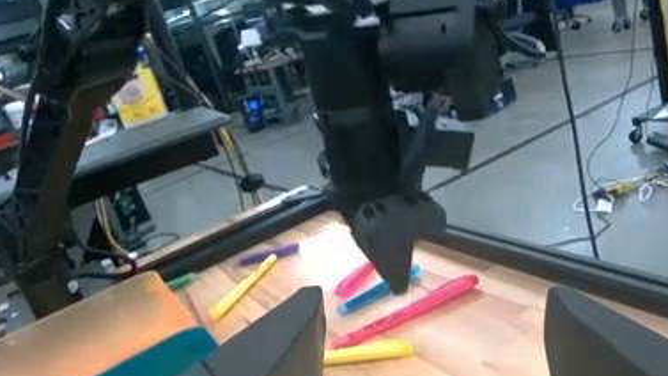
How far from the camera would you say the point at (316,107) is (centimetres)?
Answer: Depth: 41.3cm.
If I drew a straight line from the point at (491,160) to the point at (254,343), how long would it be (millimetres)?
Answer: Somewhere around 3478mm.
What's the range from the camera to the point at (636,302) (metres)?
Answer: Roughly 0.391m from the viewpoint.
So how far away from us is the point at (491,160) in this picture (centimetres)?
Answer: The camera is 341.5cm from the point at (491,160).
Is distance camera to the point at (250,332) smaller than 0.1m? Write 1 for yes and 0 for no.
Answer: 1
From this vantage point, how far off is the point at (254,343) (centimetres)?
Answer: Looks like 7.9cm.
